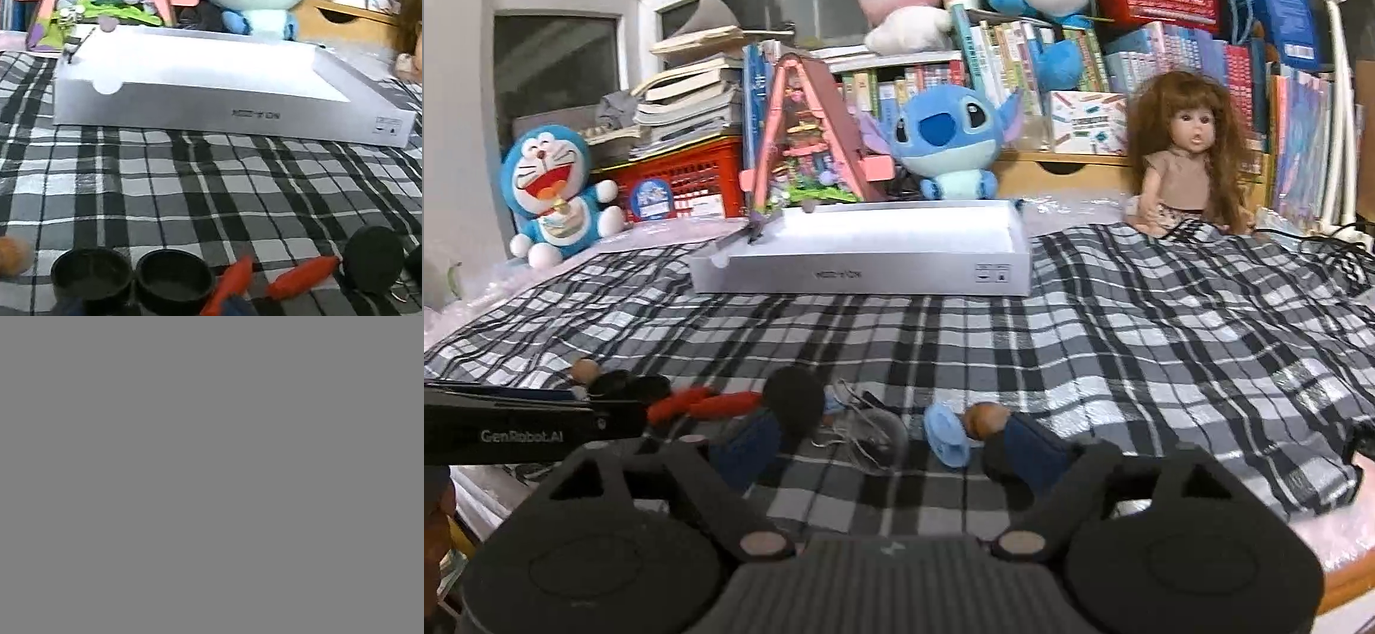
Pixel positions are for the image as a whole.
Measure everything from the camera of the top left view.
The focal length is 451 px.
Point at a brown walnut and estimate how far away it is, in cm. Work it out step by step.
Pixel: (3, 256)
Edges: (3, 235), (3, 277)
Apparent span = 277 - 235 = 42 px
Real span: about 1.8 cm
Depth = focal length * real span / apparent span = 451 * 1.8 / 42 = 19.3 cm
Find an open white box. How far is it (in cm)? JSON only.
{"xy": [219, 104], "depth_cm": 31.1}
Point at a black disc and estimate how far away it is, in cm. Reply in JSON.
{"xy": [375, 259], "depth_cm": 19.3}
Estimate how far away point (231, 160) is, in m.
0.29
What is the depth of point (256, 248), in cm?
21.6
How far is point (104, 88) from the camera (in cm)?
29.8
